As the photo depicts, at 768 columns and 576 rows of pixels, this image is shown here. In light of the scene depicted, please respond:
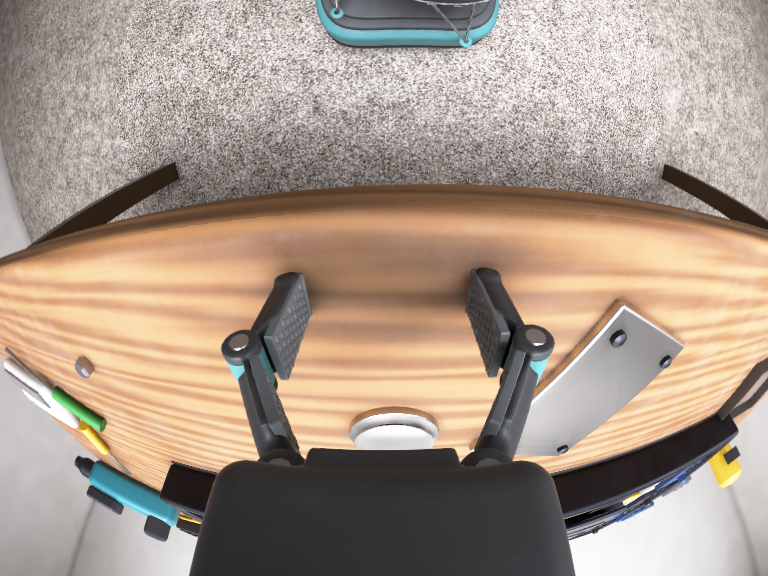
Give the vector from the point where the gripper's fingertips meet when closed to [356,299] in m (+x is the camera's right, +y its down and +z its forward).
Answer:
(-0.015, 0.000, 0.010)

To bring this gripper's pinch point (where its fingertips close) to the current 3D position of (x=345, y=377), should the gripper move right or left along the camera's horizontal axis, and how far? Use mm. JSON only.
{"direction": "left", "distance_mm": 25}

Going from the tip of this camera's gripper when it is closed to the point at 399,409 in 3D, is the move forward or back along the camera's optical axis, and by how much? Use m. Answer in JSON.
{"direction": "forward", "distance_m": 0.059}

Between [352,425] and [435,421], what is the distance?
0.195 feet

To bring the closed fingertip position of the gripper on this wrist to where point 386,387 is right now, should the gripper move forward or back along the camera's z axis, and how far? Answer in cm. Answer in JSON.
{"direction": "forward", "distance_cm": 4.9}

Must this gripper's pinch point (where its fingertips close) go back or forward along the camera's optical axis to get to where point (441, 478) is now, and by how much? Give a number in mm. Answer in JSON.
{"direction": "back", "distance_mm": 88}

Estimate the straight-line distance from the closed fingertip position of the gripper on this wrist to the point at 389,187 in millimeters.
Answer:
57

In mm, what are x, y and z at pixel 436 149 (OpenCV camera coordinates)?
(145, -384, 786)

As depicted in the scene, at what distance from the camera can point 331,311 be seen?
0.494 feet

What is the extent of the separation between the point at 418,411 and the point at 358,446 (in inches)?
2.19

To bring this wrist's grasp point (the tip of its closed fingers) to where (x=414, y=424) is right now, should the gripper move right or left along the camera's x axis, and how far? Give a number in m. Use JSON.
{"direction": "right", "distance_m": 0.020}

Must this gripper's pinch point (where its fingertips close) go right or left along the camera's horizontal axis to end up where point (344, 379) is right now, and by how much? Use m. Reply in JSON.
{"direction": "left", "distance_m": 0.026}

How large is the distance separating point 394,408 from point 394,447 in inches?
1.58

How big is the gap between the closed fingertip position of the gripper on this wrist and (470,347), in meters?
0.060

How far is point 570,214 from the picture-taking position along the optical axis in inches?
4.84

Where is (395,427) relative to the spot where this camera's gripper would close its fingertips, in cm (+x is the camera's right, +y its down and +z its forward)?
(0.6, 8.7, 5.4)

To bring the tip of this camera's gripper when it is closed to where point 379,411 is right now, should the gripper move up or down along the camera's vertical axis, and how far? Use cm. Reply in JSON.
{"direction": "down", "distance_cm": 7.7}

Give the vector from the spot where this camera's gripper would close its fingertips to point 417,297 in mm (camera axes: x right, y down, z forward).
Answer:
(14, -1, 8)

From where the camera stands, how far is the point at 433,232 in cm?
12.6

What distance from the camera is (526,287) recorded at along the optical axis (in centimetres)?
14.0
